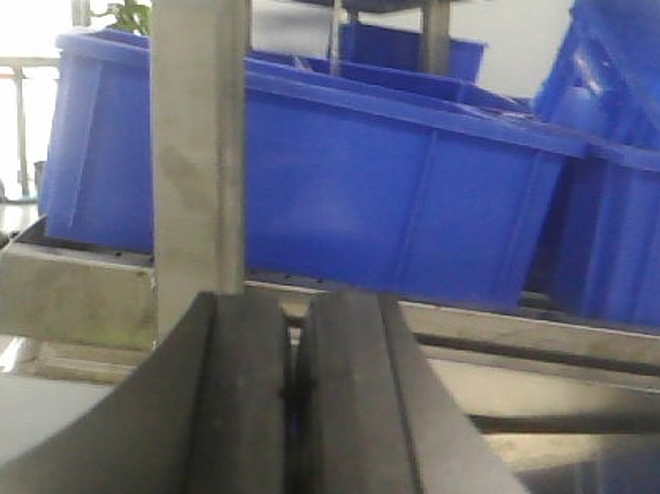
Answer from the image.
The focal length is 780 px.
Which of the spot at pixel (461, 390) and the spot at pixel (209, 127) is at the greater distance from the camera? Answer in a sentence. Of the spot at pixel (461, 390) and the spot at pixel (209, 127), the one farther from the camera is the spot at pixel (461, 390).
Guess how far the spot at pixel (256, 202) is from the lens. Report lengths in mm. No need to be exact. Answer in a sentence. The distance from the camera to the spot at pixel (256, 202) is 655 millimeters.
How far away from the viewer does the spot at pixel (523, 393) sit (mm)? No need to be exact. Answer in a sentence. The spot at pixel (523, 393) sits 618 millimeters from the camera.
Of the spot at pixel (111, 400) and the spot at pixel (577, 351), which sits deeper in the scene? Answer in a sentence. From the camera's viewpoint, the farther of the spot at pixel (111, 400) and the spot at pixel (577, 351) is the spot at pixel (577, 351).
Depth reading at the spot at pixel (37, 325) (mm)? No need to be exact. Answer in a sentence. The estimated depth of the spot at pixel (37, 325) from the camera is 603 millimeters.
